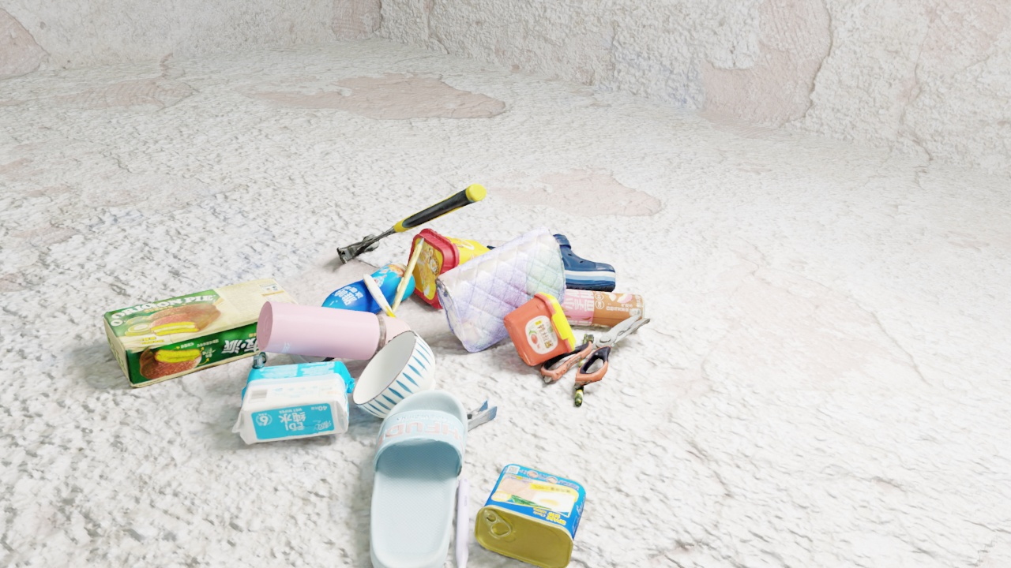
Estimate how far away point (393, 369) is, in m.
0.892
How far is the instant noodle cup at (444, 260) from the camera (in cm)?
121.9
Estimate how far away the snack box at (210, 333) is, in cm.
102.0
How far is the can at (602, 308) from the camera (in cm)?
117.8
